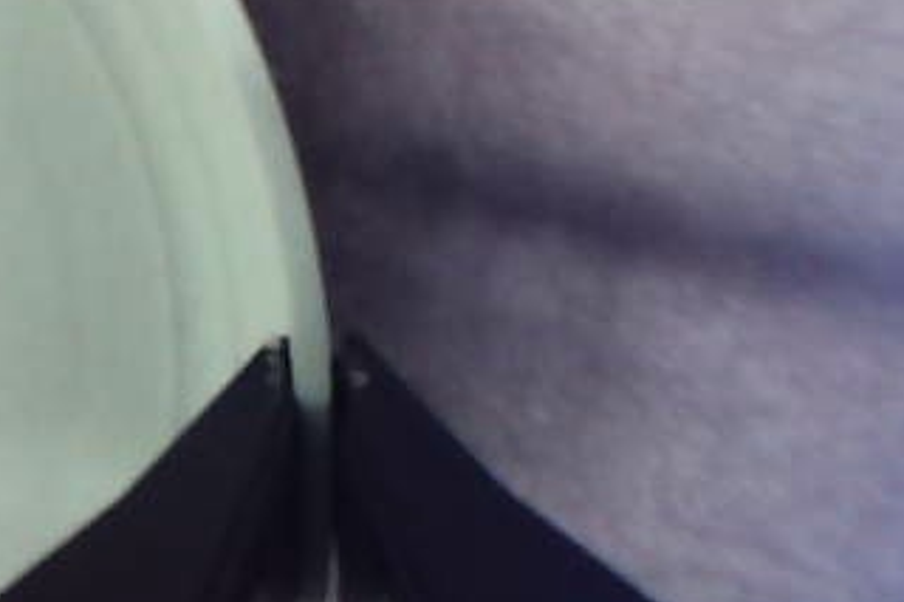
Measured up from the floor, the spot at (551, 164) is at 0.0 inches.
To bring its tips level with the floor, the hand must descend 1.4 inches.
